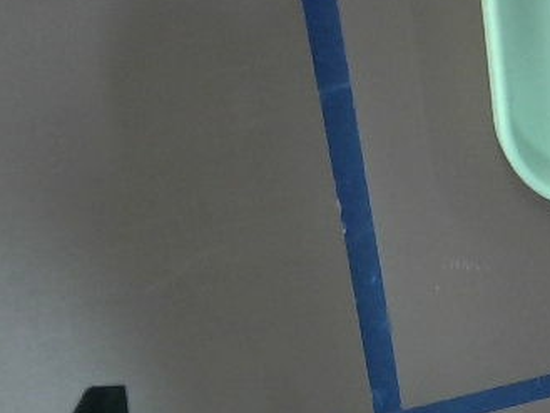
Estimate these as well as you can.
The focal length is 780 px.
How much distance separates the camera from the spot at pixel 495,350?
Approximately 10.4 inches.

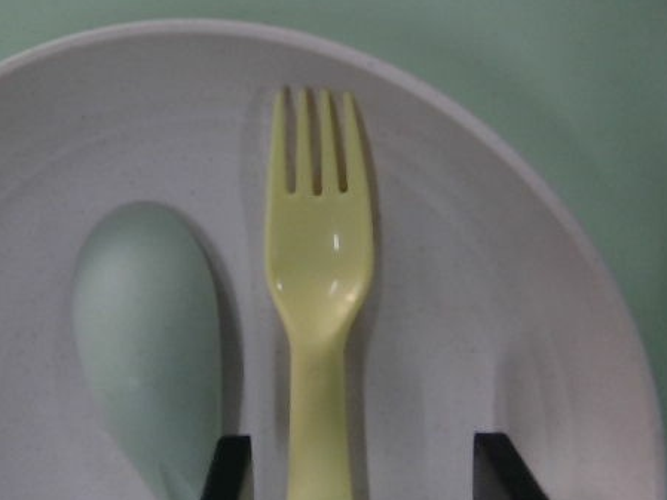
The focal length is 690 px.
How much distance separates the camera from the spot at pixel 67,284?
Approximately 6.7 inches.

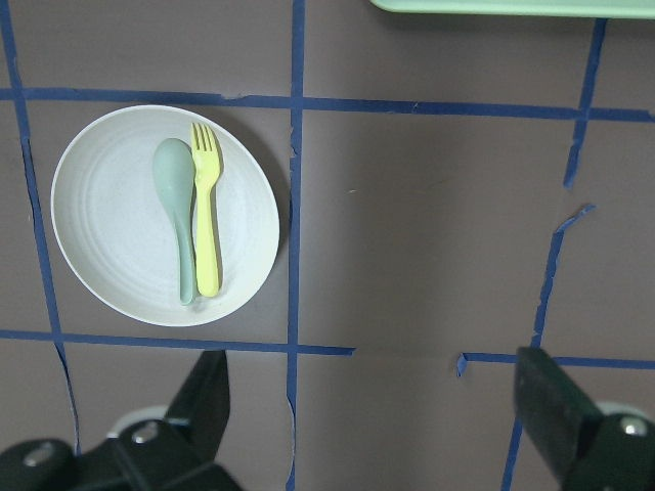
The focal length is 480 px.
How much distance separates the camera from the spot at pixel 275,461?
Approximately 20.7 inches.

